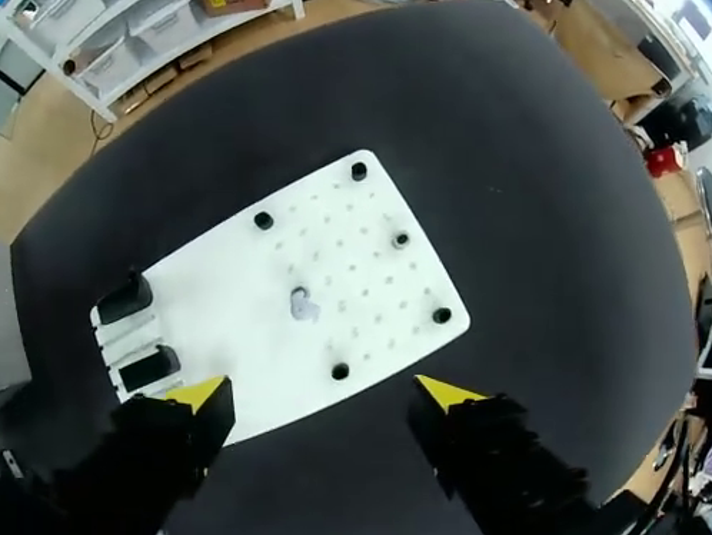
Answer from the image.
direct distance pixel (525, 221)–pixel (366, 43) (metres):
0.237
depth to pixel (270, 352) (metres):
0.203
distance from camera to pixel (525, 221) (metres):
0.228
